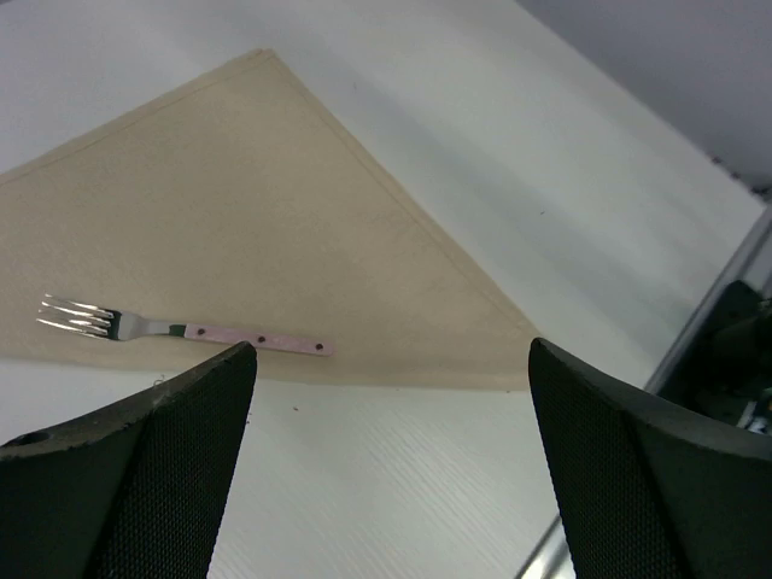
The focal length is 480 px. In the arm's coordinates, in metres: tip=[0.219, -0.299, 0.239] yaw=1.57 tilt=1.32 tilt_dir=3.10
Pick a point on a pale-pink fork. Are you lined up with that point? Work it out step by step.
Pale-pink fork: at (181, 329)
Spot straight below the gripper: (345, 447)
Offset right in the picture ~ -0.133 m
Offset up in the picture ~ 0.085 m
Picture right, in the arm's axes = (cos(yaw), sin(yaw)) = (cos(1.57), sin(1.57)) = (0.001, 1.000)
Picture up, in the arm's axes = (-sin(yaw), cos(yaw)) = (-1.000, 0.001)
Move = offset right * picture right + offset up * picture up = -0.133 * (0.001, 1.000) + 0.085 * (-1.000, 0.001) = (-0.085, -0.133) m
Goal = tip + move = (0.219, -0.299) + (-0.085, -0.133) = (0.134, -0.432) m
Distance to move = sqrt((-0.085)**2 + (-0.133)**2) = 0.158 m
Lined up (within 0.02 m)? 0.158 >= 0.02, so no
